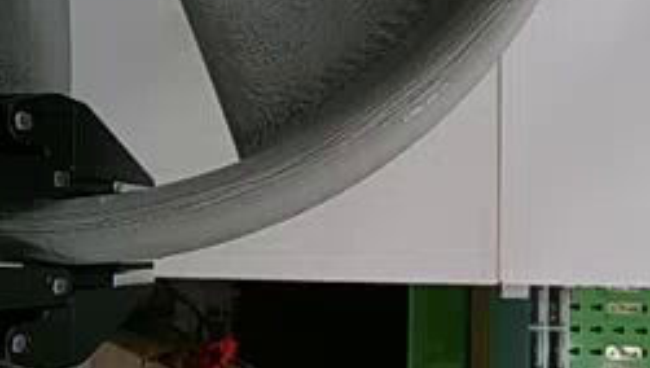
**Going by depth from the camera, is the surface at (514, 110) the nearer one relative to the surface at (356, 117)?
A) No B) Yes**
A

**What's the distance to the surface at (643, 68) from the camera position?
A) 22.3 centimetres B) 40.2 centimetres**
B

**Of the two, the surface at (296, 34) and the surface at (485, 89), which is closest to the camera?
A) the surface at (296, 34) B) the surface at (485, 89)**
A

